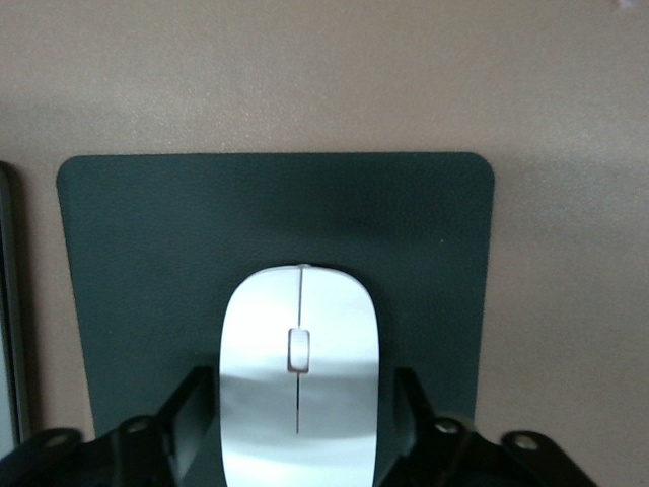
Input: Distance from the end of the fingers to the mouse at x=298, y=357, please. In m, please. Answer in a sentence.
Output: The mouse at x=298, y=357 lies roughly 0.032 m from the fingertips.
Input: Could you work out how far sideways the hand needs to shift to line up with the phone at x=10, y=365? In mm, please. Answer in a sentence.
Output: Taken left-right from the claw, the phone at x=10, y=365 is located 114 mm to the left.
